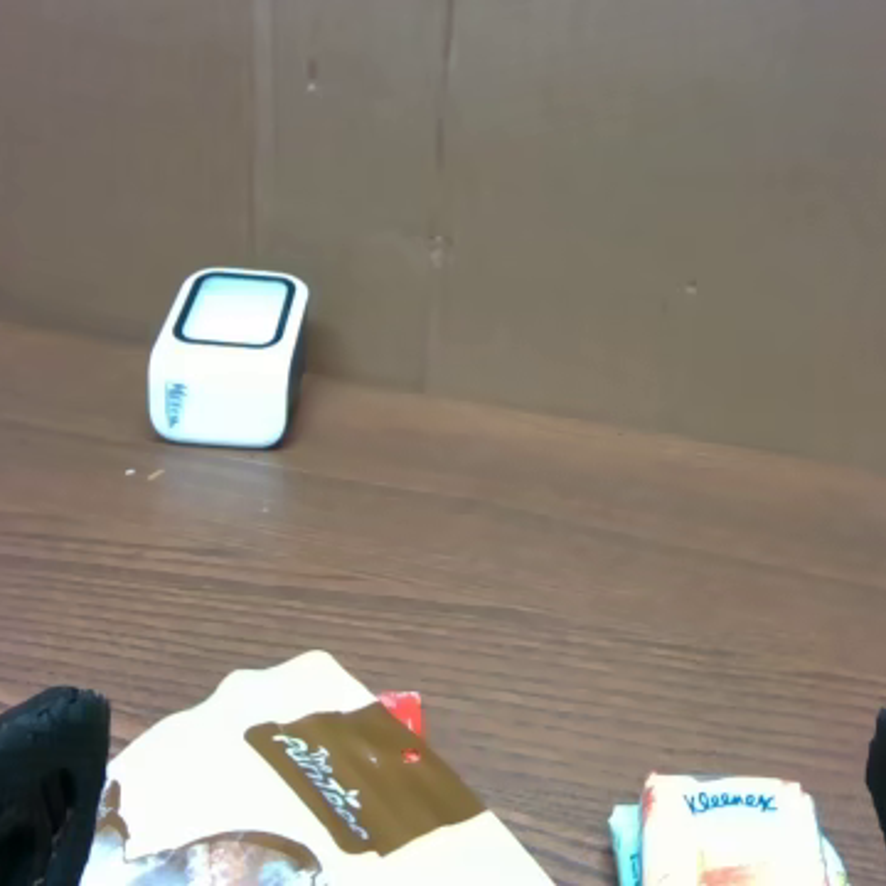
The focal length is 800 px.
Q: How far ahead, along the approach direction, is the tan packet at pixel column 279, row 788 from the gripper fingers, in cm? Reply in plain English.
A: The fingertips would draw even with the tan packet at pixel column 279, row 788 after a forward move of 12.1 centimeters.
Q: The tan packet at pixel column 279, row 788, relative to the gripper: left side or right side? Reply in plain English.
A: In this image, the tan packet at pixel column 279, row 788 sits on the gripper's left.
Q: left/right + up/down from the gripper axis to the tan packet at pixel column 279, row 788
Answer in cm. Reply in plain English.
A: In the tool frame, pointing the fingers straight at the tan packet at pixel column 279, row 788 calls for a shift of 7.2 centimeters left and 14.5 centimeters down.
